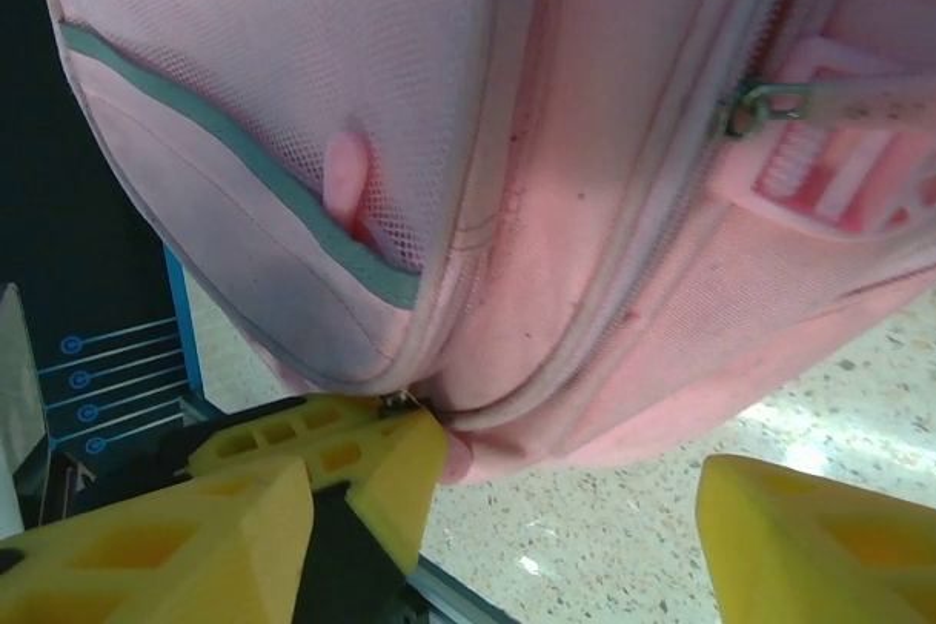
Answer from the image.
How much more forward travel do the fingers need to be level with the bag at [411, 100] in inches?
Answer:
1.9 in
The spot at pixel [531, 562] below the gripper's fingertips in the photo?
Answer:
yes
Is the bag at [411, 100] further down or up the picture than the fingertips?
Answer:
up
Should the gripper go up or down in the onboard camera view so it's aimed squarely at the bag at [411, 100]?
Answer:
up
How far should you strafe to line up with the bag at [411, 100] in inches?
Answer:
left: 0.7 in
